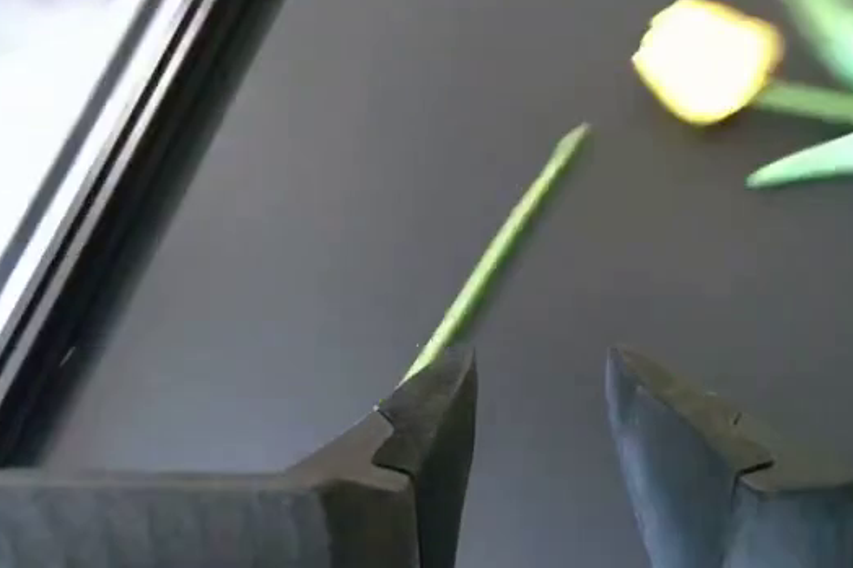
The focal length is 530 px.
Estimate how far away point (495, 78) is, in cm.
23.3
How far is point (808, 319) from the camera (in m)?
0.183
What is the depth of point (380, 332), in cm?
21.2
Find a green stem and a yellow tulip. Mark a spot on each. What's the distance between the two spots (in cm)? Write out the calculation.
Green stem: pixel (795, 98), depth ≈ 20.1 cm
Yellow tulip: pixel (708, 56), depth ≈ 18.8 cm
Gap in the image plane ≈ 4.0 cm
Depth gap = 20.1 - 18.8 = 1.3 cm
Straight-line distance = √(gap in the image plane² + depth gap²) = √(4.0² + 1.3²) = 4.2 cm
